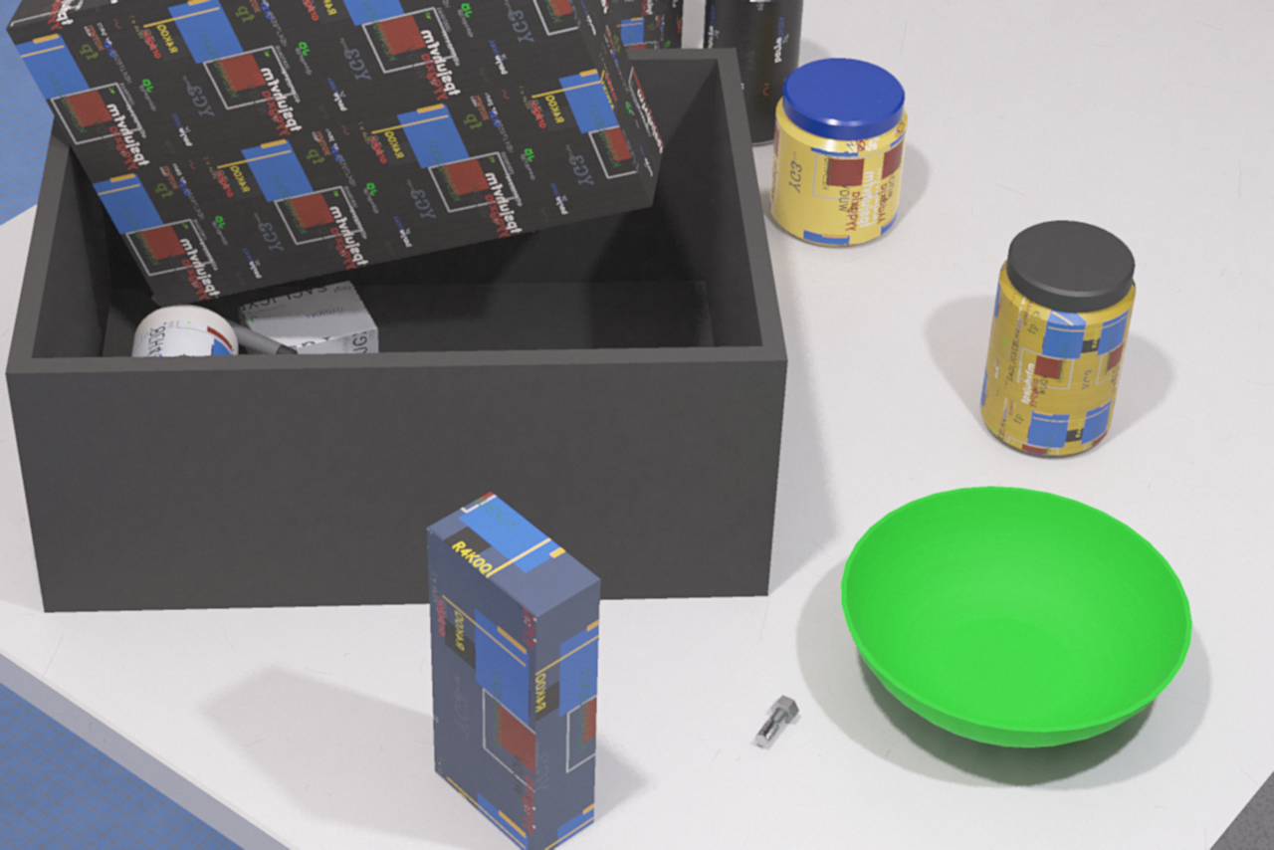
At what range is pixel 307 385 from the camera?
4.439 feet

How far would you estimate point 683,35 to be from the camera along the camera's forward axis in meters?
1.917

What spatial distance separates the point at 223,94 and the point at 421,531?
265 millimetres

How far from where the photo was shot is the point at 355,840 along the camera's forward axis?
52.31 inches

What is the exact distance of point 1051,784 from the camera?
137.1 cm

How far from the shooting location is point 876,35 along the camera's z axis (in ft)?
6.316

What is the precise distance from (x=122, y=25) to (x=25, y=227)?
327 millimetres

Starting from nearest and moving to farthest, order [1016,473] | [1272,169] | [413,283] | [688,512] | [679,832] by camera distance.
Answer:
1. [679,832]
2. [688,512]
3. [1016,473]
4. [413,283]
5. [1272,169]

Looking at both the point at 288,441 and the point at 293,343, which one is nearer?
the point at 288,441

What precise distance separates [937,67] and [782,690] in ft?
2.093

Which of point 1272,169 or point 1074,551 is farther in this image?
point 1272,169

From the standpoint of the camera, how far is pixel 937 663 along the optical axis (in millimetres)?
1430

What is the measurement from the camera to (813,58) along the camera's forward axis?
6.230 feet

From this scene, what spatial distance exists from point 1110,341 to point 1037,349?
0.138 feet

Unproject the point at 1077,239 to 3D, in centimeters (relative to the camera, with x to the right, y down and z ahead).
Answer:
(25.6, -10.8, 152.8)

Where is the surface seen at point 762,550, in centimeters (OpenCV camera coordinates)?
(6.9, 6.9, 144.9)

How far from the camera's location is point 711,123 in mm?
1610
